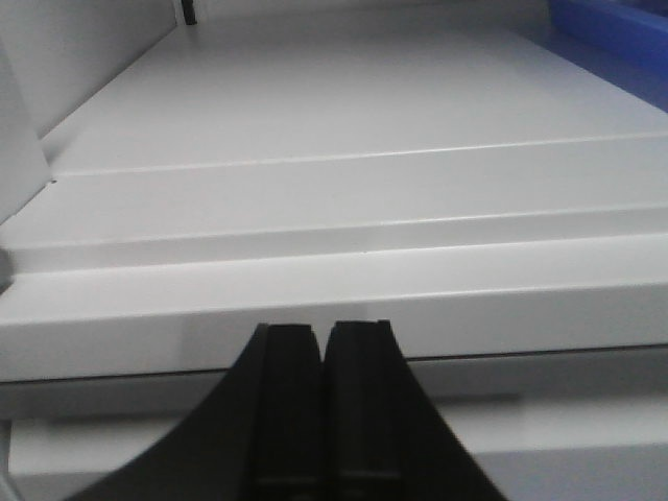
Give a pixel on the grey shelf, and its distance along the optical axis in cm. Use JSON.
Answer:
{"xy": [335, 157], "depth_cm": 22.1}

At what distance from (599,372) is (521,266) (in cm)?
4.5

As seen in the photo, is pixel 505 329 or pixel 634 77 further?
pixel 634 77

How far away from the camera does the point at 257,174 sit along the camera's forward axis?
0.21 meters

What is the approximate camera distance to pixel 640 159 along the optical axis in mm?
200

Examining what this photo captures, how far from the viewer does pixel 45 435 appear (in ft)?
0.62

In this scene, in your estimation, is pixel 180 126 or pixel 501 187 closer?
pixel 501 187

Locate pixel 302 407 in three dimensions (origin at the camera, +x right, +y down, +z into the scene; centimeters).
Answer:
(-0.3, 3.0, 8.6)

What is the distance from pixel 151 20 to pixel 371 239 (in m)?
0.37

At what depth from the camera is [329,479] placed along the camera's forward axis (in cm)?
7.0

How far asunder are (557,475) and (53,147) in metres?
0.26

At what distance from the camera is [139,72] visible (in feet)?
1.21

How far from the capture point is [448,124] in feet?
0.80

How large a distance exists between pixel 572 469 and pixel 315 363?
141 mm

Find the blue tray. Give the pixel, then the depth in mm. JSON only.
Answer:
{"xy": [626, 31], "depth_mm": 272}

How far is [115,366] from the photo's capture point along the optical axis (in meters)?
0.16

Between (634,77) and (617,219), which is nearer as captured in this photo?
(617,219)

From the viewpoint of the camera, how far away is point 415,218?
17.3 cm

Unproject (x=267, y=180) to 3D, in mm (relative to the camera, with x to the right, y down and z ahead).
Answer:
(-22, -19, 206)
